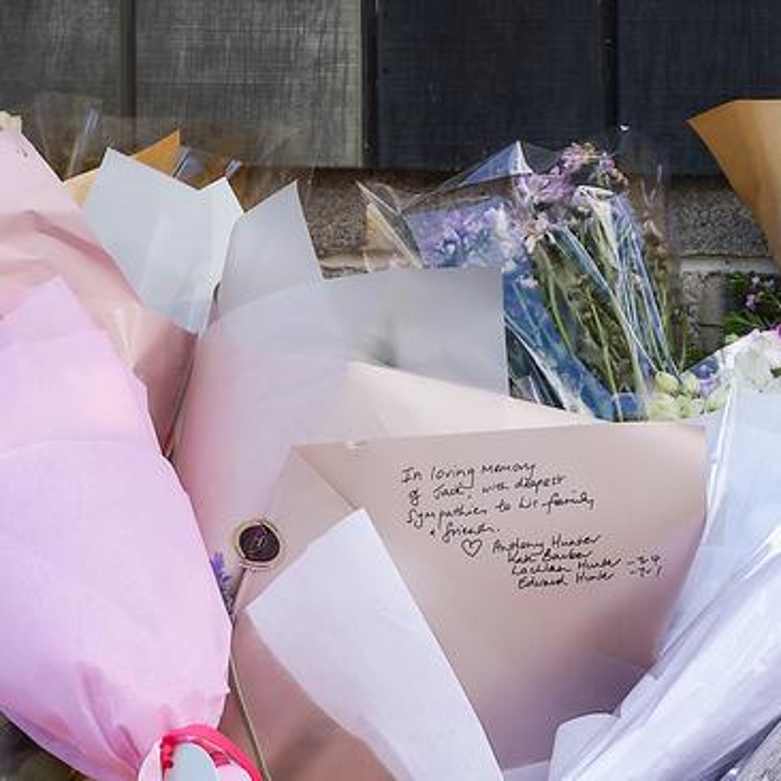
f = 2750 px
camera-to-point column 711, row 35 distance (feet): 7.9
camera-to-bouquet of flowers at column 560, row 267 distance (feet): 6.5
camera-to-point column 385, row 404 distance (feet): 5.5
